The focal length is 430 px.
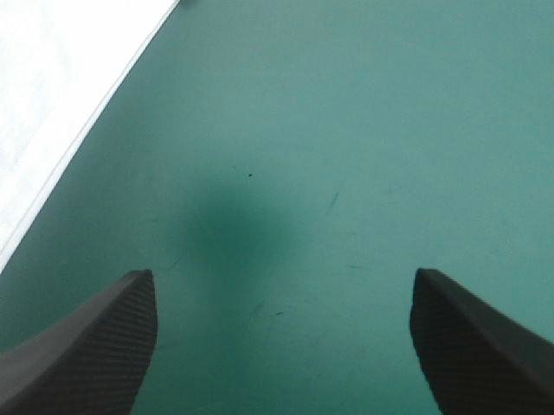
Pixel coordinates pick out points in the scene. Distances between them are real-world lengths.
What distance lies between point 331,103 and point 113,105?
0.456ft

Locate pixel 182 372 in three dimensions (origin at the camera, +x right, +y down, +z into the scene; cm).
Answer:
(-5.9, 11.6, 27.0)

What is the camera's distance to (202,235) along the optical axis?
27.3 centimetres

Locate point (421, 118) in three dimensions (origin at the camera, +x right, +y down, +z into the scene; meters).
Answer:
(0.098, -0.047, 0.292)

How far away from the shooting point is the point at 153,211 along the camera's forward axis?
269mm

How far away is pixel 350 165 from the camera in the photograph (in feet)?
0.940

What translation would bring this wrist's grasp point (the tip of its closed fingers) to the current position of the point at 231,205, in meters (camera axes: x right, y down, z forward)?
(-0.030, -0.021, 0.154)

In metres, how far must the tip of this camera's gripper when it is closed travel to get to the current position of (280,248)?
0.157

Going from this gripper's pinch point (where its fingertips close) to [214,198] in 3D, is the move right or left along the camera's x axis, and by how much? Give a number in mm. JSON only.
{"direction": "left", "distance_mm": 41}

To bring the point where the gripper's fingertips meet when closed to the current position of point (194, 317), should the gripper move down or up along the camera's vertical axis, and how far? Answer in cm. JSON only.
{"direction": "down", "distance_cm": 5.0}

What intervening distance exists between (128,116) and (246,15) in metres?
0.100

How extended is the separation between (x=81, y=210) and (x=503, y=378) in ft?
0.809

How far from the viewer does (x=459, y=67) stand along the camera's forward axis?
0.296 m

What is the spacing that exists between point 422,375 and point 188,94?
243 millimetres

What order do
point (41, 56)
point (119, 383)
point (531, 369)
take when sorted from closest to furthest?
point (531, 369) < point (119, 383) < point (41, 56)

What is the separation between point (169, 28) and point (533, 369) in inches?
10.47

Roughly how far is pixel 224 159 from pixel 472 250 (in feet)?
0.590

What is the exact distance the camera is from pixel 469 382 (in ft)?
0.294

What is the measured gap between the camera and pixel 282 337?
10.97 inches

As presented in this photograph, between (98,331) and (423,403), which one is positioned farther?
(423,403)

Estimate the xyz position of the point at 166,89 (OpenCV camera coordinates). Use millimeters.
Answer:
(-70, -62, 273)

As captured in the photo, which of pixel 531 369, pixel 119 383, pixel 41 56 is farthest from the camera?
pixel 41 56

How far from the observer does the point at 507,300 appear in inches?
11.79

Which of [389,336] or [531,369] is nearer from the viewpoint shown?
[531,369]

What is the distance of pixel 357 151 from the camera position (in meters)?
0.287

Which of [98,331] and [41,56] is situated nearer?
[98,331]

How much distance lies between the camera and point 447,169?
0.964 ft
